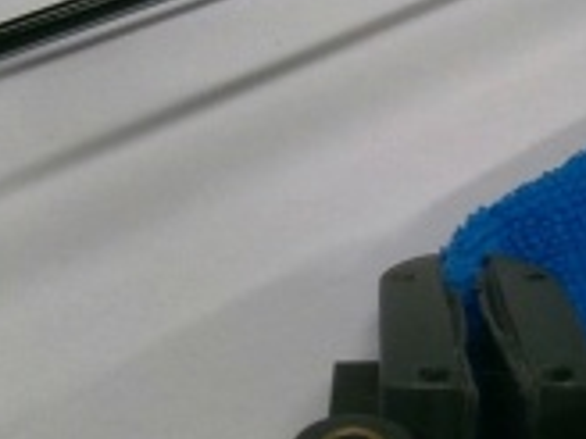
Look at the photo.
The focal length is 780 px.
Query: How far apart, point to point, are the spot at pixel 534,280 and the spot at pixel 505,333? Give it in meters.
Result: 0.011 m.
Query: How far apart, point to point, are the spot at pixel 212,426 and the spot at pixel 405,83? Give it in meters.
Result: 0.070 m.
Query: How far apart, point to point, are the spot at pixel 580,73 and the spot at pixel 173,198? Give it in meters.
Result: 0.081 m.
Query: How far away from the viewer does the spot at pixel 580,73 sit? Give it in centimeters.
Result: 14.6 cm.
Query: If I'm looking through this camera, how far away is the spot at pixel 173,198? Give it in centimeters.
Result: 12.4 cm.
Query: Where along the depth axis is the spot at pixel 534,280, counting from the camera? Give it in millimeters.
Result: 90 mm.
